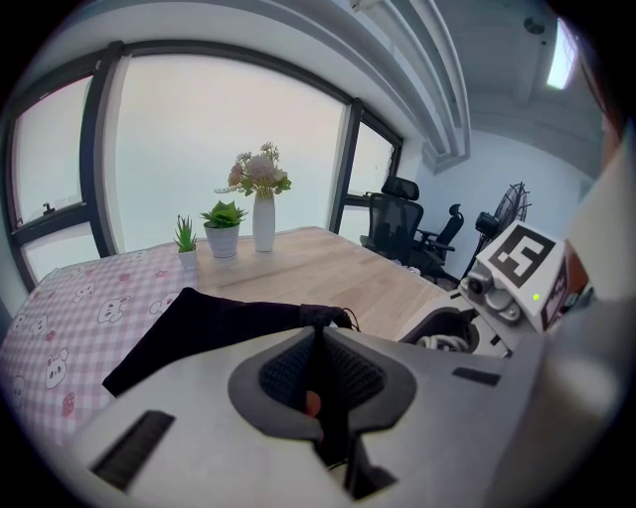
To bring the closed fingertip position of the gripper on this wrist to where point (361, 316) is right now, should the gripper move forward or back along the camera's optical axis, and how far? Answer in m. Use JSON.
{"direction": "forward", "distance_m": 0.190}

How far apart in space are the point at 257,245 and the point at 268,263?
8.9 centimetres

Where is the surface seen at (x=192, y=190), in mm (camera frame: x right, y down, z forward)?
(-720, -368, 676)

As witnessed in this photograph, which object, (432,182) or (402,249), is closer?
(402,249)

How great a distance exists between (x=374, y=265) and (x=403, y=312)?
228 millimetres

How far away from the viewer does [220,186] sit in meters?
0.767

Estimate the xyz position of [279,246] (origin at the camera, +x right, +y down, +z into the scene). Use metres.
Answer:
(-0.142, -0.027, 0.554)

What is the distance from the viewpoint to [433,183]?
6.783ft

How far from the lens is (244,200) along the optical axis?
901mm

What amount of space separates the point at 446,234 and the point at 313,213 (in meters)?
1.940

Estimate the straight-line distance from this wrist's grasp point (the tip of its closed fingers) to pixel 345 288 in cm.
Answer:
28.2

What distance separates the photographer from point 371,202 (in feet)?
4.080

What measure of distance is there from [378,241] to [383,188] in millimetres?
484

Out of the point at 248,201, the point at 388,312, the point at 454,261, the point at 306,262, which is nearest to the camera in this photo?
the point at 388,312

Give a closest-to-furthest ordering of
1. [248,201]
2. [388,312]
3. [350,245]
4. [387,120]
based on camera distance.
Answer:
[388,312]
[350,245]
[248,201]
[387,120]

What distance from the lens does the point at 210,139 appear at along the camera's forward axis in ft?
2.002

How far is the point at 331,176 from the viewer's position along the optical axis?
1.232 metres

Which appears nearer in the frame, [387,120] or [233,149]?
[233,149]

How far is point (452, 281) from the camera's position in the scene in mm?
2088

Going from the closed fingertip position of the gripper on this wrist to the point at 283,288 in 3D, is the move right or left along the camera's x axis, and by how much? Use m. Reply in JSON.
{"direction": "left", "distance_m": 0.088}

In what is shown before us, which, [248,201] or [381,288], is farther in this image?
[248,201]

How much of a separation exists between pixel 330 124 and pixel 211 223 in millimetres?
1218

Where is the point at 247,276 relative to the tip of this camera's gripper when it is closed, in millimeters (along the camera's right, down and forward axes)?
(-187, 5, 254)

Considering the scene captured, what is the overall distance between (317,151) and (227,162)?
26.62 inches

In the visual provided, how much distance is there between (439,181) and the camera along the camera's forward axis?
1990 mm

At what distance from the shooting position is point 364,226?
179.2cm

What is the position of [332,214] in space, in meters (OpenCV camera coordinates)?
(0.138, -0.363, 1.363)
